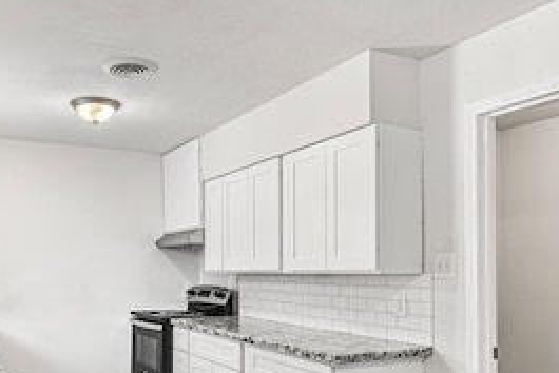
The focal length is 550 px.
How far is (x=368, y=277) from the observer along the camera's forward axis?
328 centimetres

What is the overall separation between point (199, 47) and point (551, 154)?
2.80 m

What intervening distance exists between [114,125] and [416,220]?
2315mm

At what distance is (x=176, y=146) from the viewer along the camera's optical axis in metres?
4.90

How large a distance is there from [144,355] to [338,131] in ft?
8.12

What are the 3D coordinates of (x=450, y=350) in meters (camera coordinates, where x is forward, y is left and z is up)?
(2.79, -0.80, -0.81)

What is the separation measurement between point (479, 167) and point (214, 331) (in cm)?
180

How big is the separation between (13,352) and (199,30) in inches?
123

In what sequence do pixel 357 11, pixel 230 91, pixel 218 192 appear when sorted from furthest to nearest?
pixel 218 192
pixel 230 91
pixel 357 11

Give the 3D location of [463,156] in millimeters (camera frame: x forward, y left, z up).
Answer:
(2880, -831, 113)

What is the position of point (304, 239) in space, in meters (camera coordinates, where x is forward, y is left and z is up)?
(3.33, -0.12, -0.33)

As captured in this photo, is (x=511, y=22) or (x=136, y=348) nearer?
(x=511, y=22)

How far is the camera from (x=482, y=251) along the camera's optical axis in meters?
2.75

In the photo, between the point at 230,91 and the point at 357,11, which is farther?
the point at 230,91

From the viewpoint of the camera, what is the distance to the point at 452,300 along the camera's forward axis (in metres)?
2.81

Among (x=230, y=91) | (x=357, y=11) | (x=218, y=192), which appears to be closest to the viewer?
(x=357, y=11)

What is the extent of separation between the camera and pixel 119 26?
251cm

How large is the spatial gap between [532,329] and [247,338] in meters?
2.29

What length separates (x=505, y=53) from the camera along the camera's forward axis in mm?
2782

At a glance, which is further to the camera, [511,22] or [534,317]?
[534,317]

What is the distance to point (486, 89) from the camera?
284 centimetres

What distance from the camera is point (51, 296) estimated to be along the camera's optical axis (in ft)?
14.4

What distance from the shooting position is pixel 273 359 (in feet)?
9.78
